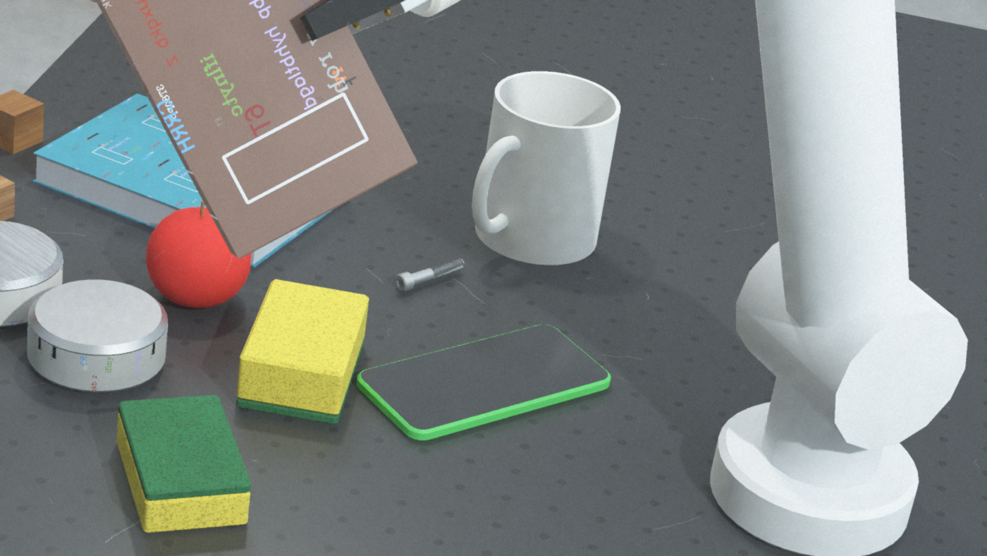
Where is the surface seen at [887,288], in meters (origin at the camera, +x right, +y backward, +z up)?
(0.220, -1.218, -0.006)

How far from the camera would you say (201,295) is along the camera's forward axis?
1.406m

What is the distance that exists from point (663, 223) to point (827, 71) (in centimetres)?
51.0

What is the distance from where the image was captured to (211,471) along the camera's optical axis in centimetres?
123.2

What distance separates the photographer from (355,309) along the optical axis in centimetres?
138.7

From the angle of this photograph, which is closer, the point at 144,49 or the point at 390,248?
the point at 144,49

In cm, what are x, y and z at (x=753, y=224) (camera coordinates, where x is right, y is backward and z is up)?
(19.5, -164.0, 4.0)

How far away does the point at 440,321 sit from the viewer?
57.49 inches

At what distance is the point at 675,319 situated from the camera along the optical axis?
4.932 ft

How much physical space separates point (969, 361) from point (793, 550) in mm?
289

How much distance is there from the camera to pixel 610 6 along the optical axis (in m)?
1.965

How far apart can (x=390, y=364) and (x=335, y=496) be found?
13.8 cm

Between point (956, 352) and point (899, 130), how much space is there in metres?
0.153

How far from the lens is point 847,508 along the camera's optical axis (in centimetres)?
127.3

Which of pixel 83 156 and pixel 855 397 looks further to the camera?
pixel 83 156

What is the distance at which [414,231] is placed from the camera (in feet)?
5.124

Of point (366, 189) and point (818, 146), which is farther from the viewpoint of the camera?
point (818, 146)

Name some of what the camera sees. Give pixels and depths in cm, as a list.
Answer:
- phone (481, 382): 138.8 cm
- can (96, 336): 132.5 cm
